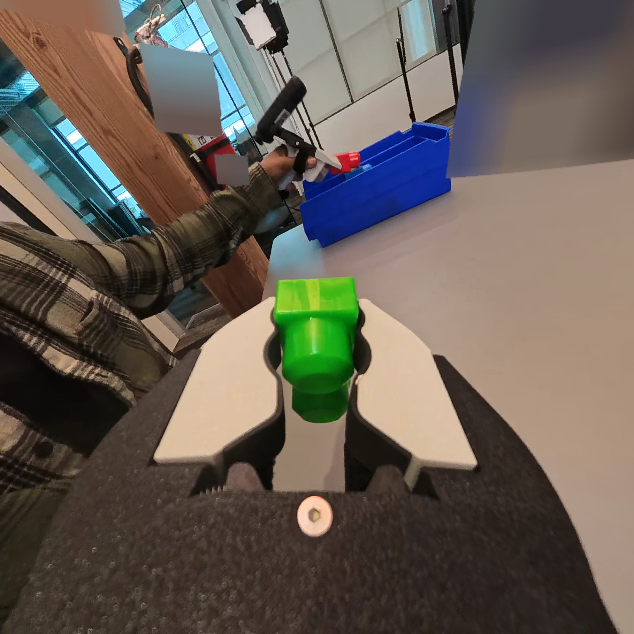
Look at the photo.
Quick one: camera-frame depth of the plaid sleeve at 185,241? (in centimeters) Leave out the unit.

52.8

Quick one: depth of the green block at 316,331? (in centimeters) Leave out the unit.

9.8

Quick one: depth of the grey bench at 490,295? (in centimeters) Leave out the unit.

29.8

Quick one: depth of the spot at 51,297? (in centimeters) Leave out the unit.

28.9

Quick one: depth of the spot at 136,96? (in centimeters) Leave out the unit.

64.7

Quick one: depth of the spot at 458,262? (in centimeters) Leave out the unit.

36.3

